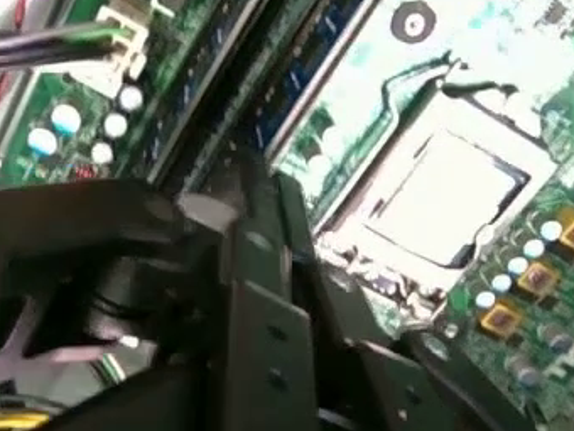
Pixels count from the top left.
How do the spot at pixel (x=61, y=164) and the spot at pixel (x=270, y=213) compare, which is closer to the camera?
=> The spot at pixel (x=270, y=213) sits closer.
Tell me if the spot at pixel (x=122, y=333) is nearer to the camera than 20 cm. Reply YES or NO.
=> YES
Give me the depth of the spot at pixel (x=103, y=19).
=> It's about 14.9 cm away.
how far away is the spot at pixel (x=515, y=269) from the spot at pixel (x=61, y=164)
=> My estimate is 14.3 cm.
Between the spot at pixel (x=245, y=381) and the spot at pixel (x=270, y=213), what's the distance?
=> Around 6.0 cm, point to point.
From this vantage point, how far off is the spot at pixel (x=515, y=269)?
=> It's roughly 21.8 cm from the lens.
